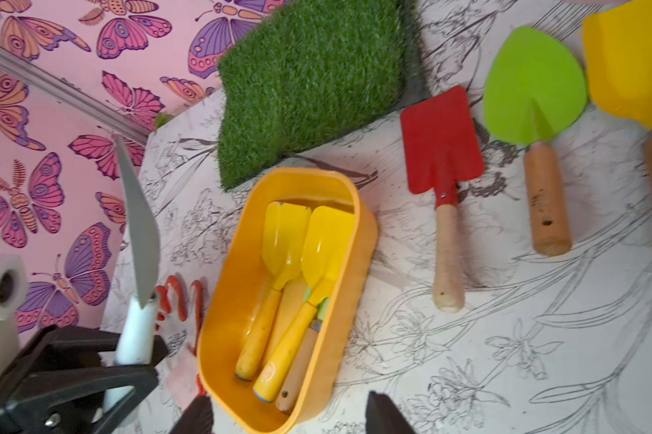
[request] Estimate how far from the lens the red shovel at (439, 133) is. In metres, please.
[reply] 0.320 metres
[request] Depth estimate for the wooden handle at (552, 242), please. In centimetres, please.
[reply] 22.0 centimetres
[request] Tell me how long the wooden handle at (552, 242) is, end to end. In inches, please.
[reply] 3.4 inches
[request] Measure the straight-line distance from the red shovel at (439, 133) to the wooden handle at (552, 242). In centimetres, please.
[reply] 14.2 centimetres
